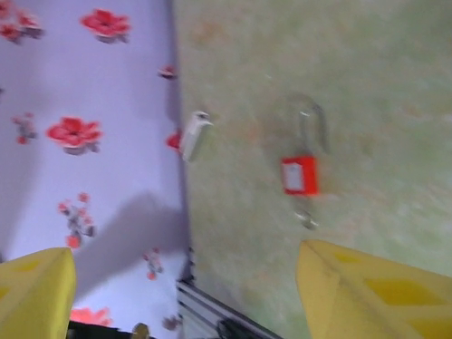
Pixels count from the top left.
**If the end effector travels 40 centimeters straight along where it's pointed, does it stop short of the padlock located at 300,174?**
nope

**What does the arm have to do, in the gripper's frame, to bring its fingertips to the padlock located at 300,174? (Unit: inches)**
right by 5.6 inches, down by 6.2 inches, forward by 11.1 inches

